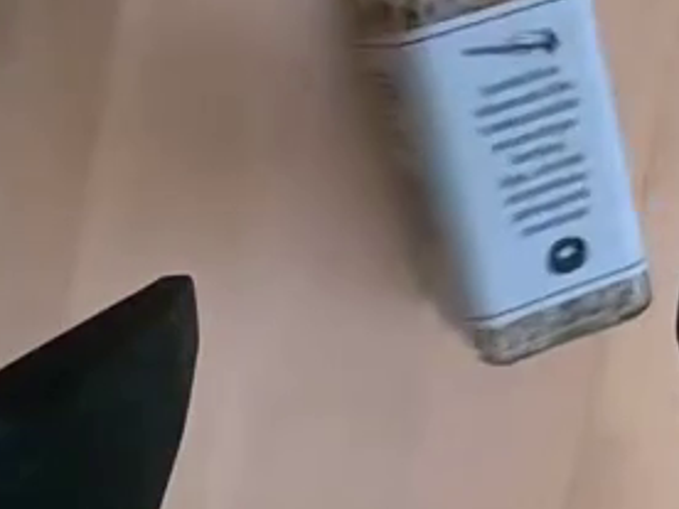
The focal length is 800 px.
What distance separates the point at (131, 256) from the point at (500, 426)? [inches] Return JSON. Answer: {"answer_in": 4.3}
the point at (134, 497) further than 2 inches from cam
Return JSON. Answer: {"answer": true}
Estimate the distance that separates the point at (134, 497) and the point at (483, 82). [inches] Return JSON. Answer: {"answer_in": 4.0}
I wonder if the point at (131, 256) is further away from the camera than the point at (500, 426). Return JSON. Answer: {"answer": false}
